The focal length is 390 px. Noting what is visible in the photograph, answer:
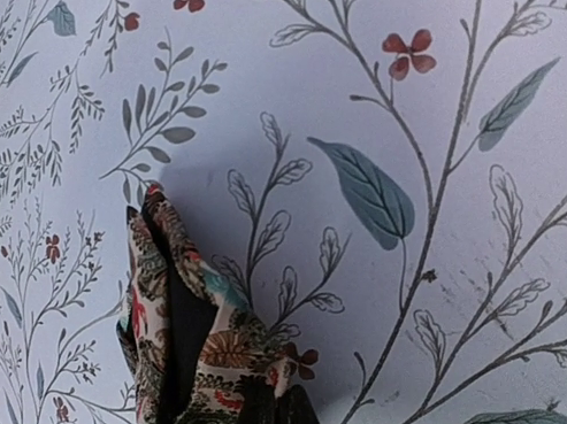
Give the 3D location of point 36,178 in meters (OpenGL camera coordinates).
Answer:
(-0.122, 0.016, -0.167)

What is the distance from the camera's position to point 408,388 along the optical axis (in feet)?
0.298

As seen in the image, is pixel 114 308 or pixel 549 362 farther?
pixel 114 308

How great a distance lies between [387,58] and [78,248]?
138 mm

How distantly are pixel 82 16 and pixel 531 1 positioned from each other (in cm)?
17.8

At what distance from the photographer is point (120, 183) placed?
0.136m

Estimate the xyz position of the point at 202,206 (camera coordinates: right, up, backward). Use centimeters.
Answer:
(-2.4, 0.2, -11.8)

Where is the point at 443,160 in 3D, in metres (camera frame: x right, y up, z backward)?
(0.037, 0.012, -0.086)

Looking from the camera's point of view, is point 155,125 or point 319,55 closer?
point 319,55

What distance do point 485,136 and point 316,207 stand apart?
0.046 metres

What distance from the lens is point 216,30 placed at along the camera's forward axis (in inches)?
4.51

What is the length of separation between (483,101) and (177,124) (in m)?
0.091

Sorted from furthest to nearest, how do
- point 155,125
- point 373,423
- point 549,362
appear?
point 155,125 > point 373,423 > point 549,362

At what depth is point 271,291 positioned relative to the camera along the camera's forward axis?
108mm

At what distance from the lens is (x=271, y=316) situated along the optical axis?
0.108 m

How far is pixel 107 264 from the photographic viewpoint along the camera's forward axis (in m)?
0.141

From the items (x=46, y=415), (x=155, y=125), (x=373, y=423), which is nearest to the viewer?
(x=373, y=423)

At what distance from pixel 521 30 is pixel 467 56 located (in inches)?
0.63

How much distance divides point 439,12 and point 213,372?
0.107 metres

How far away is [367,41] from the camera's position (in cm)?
9.3

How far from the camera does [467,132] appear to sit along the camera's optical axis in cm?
8.3

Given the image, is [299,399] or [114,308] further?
[114,308]

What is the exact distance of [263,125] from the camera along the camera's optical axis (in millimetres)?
108
